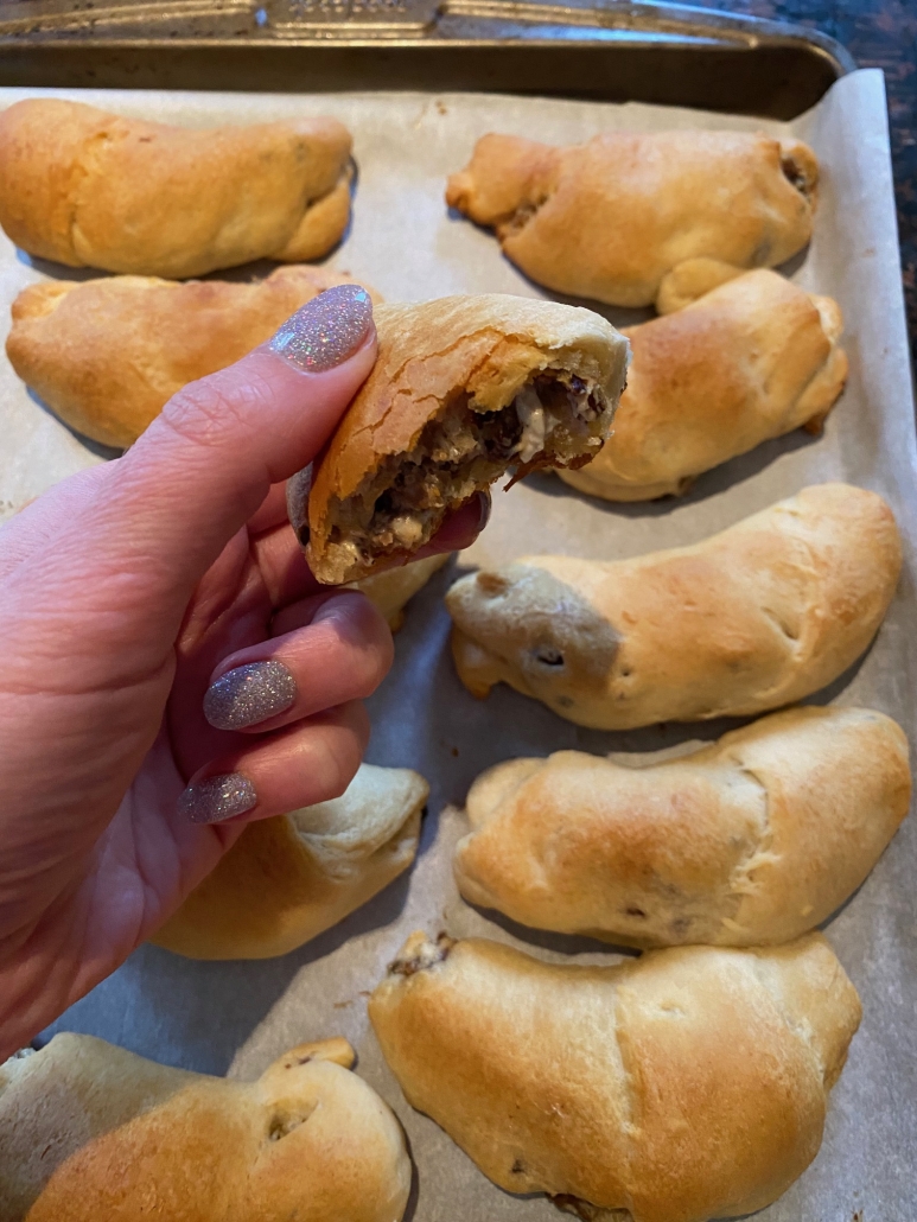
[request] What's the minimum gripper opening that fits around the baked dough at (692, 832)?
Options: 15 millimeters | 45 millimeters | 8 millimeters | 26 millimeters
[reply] 45 millimeters
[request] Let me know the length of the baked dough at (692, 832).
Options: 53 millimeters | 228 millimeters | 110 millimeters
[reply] 110 millimeters
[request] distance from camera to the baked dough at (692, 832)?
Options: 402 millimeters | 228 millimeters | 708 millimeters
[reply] 228 millimeters
